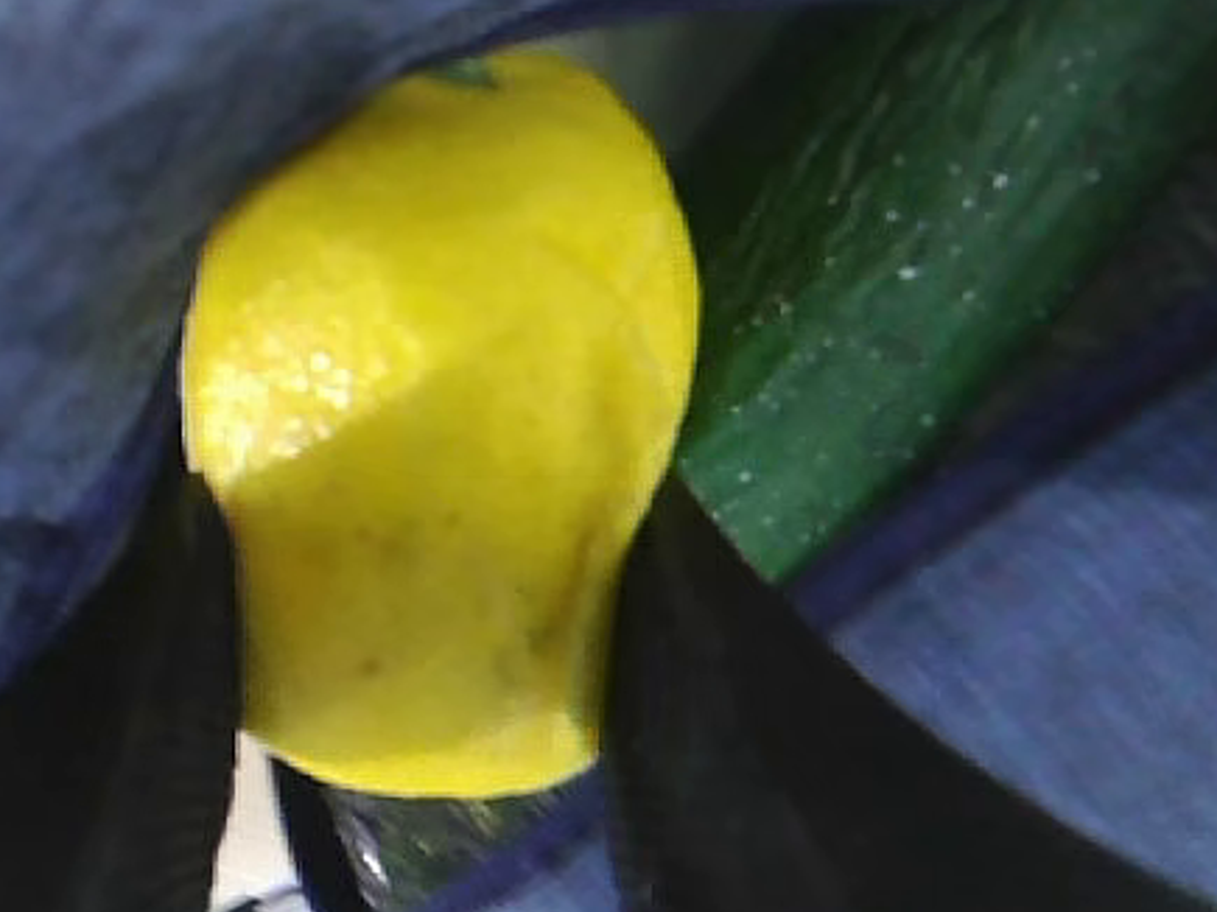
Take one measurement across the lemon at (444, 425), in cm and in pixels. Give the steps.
True size ≈ 4.2 cm
Endpoints: (183, 425), (678, 425)
Apparent size = 678 - 183 = 495 px
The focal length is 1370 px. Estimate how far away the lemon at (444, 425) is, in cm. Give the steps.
Depth = focal length · true size / apparent size = 1370 · 4.2 / 495 = 11.6 cm
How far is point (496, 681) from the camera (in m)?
0.114
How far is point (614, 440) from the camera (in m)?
0.111
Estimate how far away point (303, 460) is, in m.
0.111
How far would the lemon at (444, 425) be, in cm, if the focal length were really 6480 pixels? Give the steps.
Depth = focal length · true size / apparent size = 6480 · 4.2 / 495 = 55.0 cm
